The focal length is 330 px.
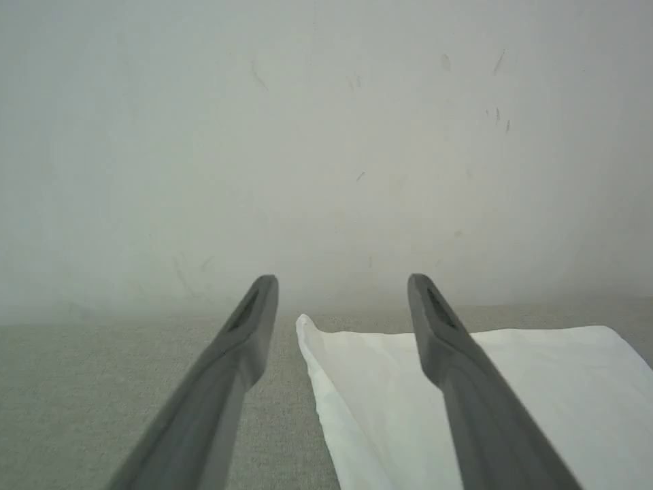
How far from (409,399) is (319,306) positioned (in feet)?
0.827

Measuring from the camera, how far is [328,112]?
359 millimetres

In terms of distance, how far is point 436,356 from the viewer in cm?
7.8

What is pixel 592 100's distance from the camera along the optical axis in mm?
373

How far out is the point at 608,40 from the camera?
13.35 inches

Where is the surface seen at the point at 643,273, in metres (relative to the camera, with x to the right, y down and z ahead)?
(0.562, 0.051, 0.540)

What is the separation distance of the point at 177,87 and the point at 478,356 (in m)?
0.366

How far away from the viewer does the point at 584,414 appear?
10.21 inches

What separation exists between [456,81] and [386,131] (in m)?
0.092

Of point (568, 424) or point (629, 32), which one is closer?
point (568, 424)

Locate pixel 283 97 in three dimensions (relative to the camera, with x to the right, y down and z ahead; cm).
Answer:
(-4.4, -15.2, 34.8)

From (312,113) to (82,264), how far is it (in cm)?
34.9

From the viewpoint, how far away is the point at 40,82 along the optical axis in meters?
0.323

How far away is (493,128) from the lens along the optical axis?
1.256 feet

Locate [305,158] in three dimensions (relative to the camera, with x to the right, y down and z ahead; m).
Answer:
(-0.024, -0.098, 0.385)

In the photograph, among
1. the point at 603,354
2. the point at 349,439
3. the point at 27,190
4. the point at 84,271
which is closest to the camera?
the point at 349,439

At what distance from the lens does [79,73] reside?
32.2 cm

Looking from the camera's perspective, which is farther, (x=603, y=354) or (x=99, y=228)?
(x=99, y=228)

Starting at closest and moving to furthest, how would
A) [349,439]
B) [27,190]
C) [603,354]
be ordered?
1. [349,439]
2. [603,354]
3. [27,190]

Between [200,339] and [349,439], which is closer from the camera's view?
[349,439]

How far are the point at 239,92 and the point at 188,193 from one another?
13.0 cm

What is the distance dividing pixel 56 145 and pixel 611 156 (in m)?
0.666

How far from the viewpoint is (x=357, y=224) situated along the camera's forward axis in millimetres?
439
